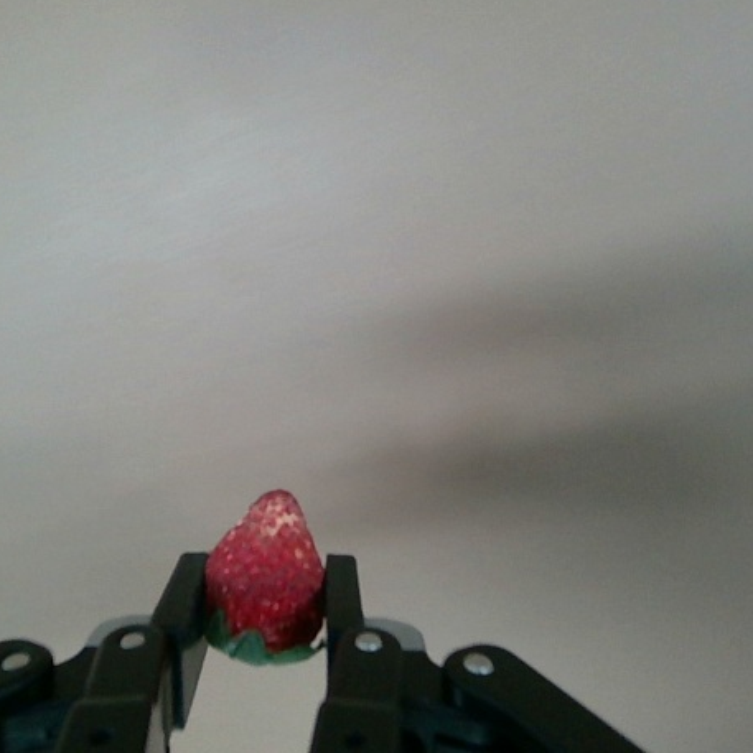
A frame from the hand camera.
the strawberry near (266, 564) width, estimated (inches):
1
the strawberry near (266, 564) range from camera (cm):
14
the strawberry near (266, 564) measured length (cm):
4
